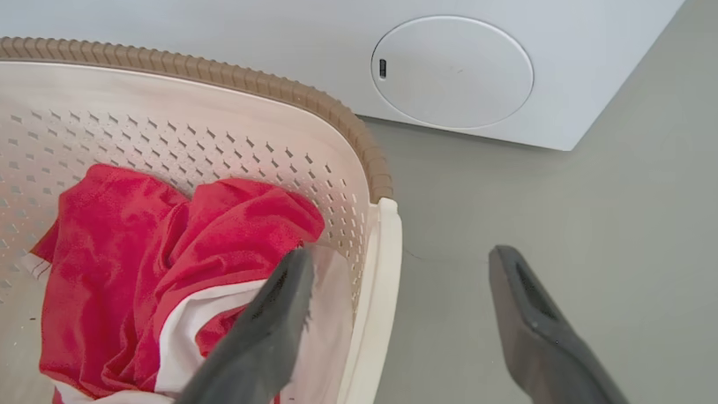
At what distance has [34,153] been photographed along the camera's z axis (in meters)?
0.303

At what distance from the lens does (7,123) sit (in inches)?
10.94

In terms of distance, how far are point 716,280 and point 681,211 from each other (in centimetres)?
5.8

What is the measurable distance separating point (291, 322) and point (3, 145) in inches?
11.83

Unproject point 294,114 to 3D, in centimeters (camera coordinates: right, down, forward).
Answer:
(-3.2, -4.4, 22.3)

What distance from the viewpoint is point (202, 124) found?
0.848ft

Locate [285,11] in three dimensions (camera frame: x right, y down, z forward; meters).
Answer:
(-0.044, -0.115, 0.264)

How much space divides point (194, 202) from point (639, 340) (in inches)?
12.43

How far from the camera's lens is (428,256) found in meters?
0.325

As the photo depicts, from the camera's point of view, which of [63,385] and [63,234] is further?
[63,234]

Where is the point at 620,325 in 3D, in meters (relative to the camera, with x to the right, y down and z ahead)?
(0.188, 0.089, 0.301)

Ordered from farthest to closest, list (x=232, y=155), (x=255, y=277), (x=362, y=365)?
(x=232, y=155), (x=255, y=277), (x=362, y=365)

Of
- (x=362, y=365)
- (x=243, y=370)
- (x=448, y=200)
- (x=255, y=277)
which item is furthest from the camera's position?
(x=448, y=200)

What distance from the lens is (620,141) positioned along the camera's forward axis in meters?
0.353

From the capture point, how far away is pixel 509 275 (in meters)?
0.091

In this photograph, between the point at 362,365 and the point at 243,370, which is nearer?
the point at 243,370

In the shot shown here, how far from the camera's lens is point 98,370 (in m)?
0.254

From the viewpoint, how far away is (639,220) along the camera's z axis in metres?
0.328

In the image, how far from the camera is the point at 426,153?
0.353 meters

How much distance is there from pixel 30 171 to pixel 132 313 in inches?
5.17

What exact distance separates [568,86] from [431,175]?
0.123 m

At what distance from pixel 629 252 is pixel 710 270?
0.208 feet
